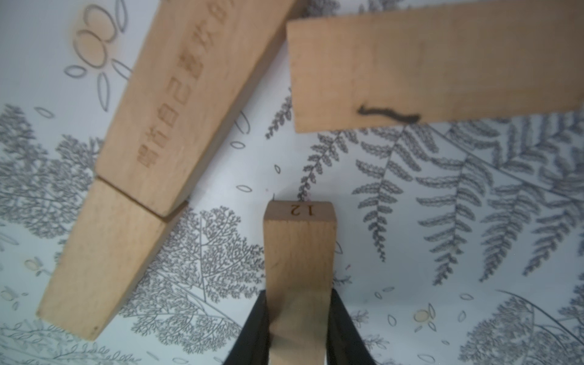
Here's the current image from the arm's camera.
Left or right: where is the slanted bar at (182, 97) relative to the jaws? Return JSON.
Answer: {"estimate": "left"}
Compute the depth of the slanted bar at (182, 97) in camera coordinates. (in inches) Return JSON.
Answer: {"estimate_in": 2.2}
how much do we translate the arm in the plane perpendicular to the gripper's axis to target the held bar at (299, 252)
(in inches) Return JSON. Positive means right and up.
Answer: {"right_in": 0.0, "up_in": 1.4}
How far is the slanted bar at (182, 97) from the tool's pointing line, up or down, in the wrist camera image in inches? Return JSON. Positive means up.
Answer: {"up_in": 3.3}
